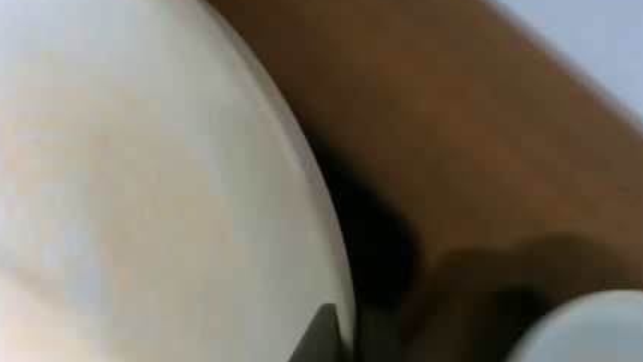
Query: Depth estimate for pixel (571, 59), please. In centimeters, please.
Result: 40.5 centimeters
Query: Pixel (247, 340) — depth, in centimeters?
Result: 11.0 centimeters
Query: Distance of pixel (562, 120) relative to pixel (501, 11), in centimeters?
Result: 11.3 centimeters
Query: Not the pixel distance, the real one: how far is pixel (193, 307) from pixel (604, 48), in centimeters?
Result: 39.7 centimeters
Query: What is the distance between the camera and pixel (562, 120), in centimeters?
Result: 38.0 centimeters
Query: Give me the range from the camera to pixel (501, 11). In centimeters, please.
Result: 41.3 centimeters
